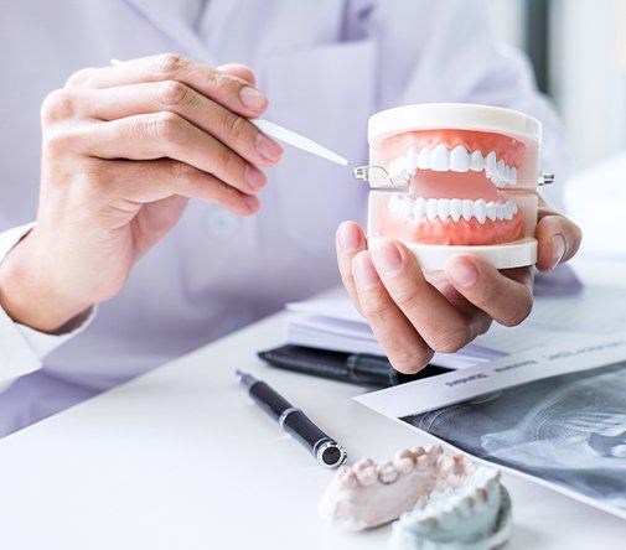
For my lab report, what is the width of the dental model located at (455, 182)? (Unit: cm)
Approx. 6.8 cm.

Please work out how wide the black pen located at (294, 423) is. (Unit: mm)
Approx. 10 mm.

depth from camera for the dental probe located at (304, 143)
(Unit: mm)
Approx. 481 mm.

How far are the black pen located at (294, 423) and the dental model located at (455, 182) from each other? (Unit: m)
Approx. 0.123 m.

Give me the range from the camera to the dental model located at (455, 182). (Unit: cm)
Approx. 47.5 cm.

